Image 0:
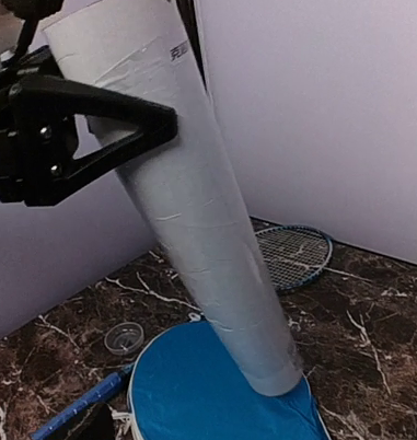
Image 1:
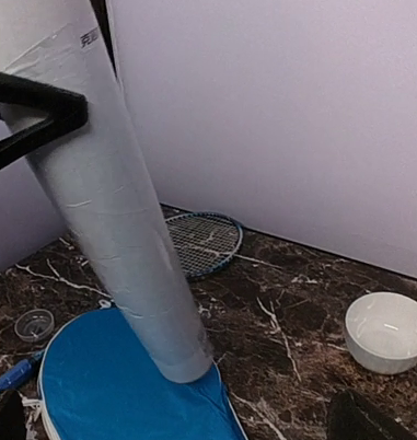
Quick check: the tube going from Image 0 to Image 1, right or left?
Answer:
left
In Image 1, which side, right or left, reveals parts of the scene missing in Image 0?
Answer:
right
